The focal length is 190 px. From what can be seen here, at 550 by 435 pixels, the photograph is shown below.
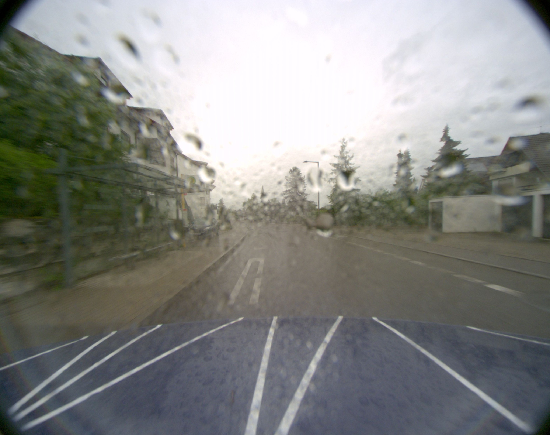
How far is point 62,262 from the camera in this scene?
410 cm

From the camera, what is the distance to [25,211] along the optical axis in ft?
13.7

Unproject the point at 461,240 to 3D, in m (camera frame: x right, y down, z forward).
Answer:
(10.30, 1.15, 10.75)

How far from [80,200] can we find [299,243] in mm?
9466

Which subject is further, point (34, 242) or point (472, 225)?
point (472, 225)

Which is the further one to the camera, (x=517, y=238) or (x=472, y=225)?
(x=472, y=225)

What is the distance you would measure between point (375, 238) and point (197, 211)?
88.0 feet

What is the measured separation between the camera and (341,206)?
71.9 ft

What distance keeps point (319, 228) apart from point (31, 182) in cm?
2157

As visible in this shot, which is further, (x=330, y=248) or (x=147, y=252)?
(x=330, y=248)

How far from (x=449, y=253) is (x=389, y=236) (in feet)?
18.5

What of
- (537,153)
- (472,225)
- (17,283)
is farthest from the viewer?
(537,153)

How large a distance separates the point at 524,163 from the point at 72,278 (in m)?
40.2

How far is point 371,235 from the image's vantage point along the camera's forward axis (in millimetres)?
14074

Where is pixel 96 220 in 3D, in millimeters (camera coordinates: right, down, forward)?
(-5286, 22, 5669)

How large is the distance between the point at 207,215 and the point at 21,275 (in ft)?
95.8

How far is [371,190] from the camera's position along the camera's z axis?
71.7 ft

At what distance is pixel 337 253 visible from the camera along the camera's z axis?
8346 mm

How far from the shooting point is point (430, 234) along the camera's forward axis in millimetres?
13777

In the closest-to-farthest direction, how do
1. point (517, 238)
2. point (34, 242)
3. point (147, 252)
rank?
point (34, 242) < point (147, 252) < point (517, 238)

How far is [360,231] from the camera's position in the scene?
16350 mm

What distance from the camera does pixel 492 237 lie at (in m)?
11.1

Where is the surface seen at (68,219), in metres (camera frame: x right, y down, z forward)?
(-5.25, 0.01, 4.88)
